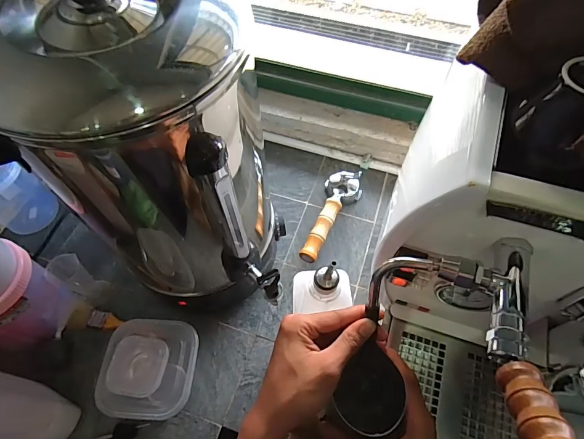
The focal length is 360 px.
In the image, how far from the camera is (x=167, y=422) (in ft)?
1.898

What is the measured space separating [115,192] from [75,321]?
389mm

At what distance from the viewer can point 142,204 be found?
0.417 m

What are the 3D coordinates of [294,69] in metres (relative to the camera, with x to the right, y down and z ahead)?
(0.006, -0.317, 0.770)

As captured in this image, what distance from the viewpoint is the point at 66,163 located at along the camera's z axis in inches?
13.21

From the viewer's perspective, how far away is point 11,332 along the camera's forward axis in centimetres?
60.1

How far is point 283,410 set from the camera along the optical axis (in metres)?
0.318

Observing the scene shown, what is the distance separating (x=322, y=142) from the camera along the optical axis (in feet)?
2.726

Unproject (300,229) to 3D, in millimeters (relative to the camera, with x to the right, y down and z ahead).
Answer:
(19, 20, 761)

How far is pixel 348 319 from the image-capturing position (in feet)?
1.165

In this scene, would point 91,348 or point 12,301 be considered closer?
point 12,301

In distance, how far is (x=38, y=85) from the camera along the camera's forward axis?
0.395 m

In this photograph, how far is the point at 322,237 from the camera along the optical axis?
2.306 ft

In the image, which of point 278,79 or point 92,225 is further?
point 278,79

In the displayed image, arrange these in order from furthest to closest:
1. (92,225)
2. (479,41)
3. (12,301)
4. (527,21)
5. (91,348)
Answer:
(91,348) > (12,301) > (92,225) > (479,41) > (527,21)

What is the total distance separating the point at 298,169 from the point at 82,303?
508 millimetres

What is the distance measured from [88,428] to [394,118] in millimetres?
804

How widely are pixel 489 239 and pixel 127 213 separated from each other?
38.1cm

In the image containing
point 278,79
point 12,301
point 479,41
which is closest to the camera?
point 479,41

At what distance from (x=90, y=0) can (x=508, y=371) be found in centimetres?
42.6

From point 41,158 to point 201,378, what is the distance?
44.5cm

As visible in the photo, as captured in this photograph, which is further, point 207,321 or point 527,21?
point 207,321

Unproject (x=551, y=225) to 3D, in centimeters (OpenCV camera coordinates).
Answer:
(19.6, 0.5, 27.5)
